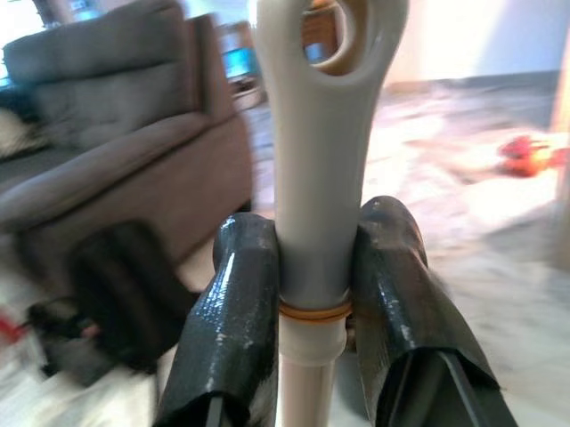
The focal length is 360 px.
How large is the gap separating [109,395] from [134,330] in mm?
186

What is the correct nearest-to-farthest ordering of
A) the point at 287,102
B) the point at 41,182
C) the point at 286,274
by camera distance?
the point at 287,102 < the point at 286,274 < the point at 41,182

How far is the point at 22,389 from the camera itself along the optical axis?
3.484ft

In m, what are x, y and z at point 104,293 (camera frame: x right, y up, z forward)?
(-0.485, -0.214, 0.959)

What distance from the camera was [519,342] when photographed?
0.902 metres

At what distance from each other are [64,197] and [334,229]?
103.0cm

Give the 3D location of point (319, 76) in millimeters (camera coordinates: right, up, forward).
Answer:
(6, 24, 63)

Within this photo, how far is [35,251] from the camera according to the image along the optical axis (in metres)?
0.971

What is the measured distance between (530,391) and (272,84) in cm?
105.7

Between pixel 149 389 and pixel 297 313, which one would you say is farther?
pixel 149 389

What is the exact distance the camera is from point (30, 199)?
90.0 centimetres

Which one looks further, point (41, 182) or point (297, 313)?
point (41, 182)

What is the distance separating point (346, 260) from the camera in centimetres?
8.9

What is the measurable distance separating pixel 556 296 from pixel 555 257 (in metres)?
0.119

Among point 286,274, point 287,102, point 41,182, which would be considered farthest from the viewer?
point 41,182

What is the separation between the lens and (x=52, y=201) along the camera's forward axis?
914 mm

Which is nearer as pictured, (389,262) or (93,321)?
(389,262)

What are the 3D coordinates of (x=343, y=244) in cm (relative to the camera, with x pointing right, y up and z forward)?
(1.3, -0.7, 8.5)

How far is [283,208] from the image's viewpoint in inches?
3.25

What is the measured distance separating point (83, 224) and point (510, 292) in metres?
1.187

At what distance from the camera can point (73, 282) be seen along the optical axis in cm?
94.7

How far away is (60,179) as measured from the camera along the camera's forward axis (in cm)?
94.7

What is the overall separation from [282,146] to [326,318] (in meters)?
0.048
